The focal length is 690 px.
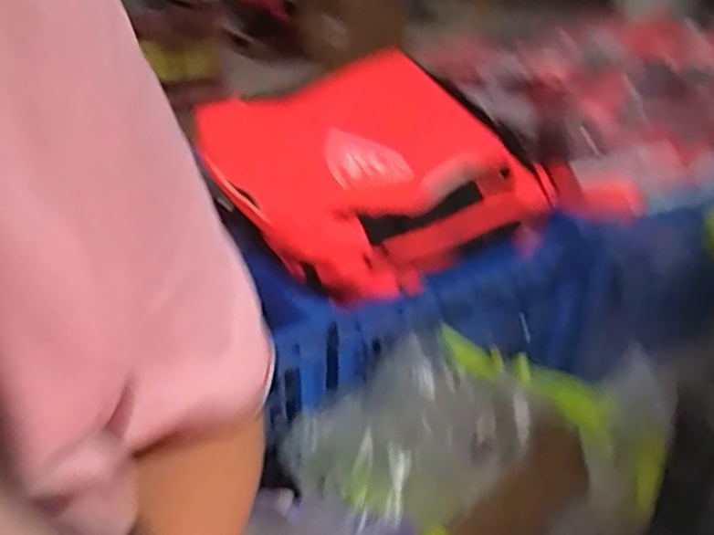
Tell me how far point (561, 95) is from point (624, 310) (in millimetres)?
441

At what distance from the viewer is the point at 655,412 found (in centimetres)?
128.6

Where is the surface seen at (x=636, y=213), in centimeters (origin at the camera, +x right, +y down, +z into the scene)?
(58.2, -11.3, 143.0)

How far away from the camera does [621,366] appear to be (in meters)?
1.328

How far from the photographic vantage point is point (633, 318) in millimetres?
1325

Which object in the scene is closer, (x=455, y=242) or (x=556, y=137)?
(x=455, y=242)

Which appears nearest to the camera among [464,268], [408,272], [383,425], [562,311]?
[383,425]

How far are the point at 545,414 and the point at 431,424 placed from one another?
31.1 centimetres

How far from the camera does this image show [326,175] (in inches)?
47.23

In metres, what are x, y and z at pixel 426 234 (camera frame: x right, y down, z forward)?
(0.116, -0.056, 1.145)

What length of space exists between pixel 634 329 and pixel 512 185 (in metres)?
0.394

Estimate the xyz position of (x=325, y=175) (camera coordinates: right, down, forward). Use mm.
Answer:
(-55, -160, 1200)

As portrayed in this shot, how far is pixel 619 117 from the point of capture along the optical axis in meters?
1.407

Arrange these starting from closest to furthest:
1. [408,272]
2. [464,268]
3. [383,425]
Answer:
[383,425] < [408,272] < [464,268]

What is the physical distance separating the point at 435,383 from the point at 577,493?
35.0 centimetres

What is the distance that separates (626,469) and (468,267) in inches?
19.09

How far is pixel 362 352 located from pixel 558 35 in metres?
0.814

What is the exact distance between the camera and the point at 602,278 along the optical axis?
1.319 metres

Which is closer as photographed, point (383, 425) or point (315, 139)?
point (383, 425)

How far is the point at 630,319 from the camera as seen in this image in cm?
132.1

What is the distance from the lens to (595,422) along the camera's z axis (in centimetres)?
130.3

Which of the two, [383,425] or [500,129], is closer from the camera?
[383,425]

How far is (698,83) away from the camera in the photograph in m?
1.589
